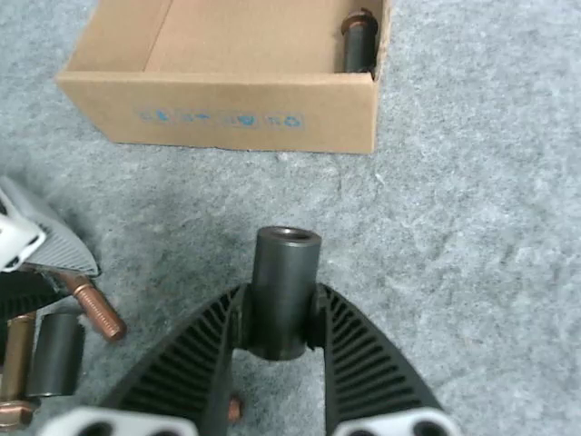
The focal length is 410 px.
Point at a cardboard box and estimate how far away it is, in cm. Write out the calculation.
Position in the image: (228, 119)
Endpoints: (57, 76), (379, 76)
Size in the image = 379 - 57 = 322 px
Real size ~ 14.9 cm
Depth = focal length * real size / size in the image = 410 * 14.9 / 322 = 19.0 cm
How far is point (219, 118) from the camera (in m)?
0.20
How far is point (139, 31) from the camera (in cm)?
25.1
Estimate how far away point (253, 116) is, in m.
0.19
